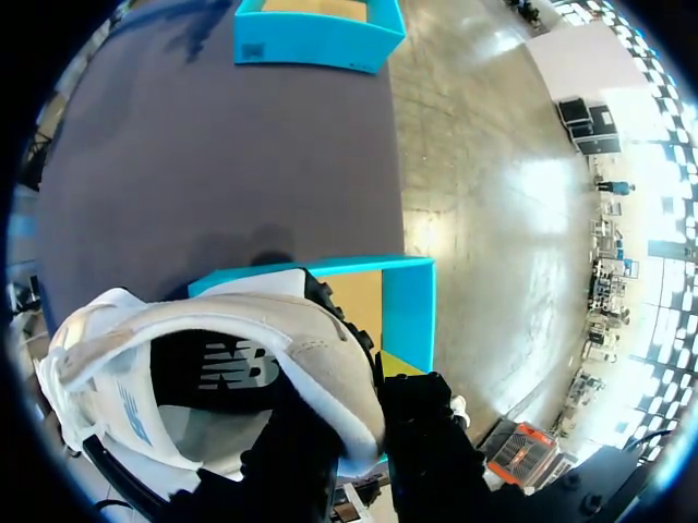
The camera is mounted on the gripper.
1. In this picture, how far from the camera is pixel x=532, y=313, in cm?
228.0 centimetres
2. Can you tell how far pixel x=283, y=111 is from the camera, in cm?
31.9 centimetres
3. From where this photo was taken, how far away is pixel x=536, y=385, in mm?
2863 millimetres
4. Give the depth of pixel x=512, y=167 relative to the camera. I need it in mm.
1820 millimetres
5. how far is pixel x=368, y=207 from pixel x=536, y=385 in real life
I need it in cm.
452.1 centimetres
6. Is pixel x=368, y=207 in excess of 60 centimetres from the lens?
no
